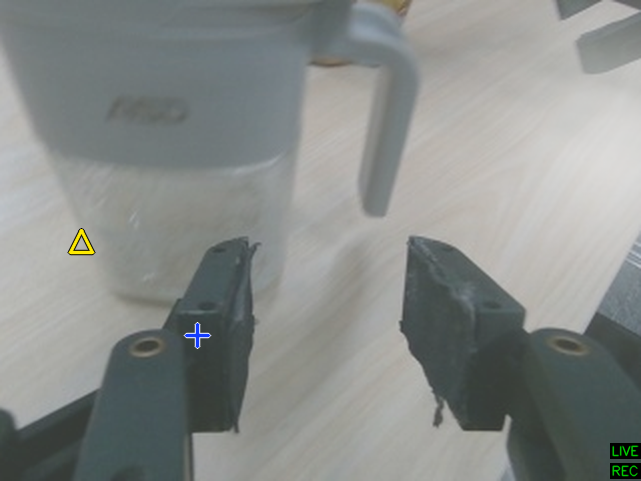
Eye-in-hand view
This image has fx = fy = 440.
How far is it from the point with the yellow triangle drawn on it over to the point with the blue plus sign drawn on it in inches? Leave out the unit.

4.8

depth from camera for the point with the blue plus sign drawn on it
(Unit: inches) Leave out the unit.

2.9

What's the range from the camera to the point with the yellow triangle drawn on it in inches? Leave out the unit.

6.7

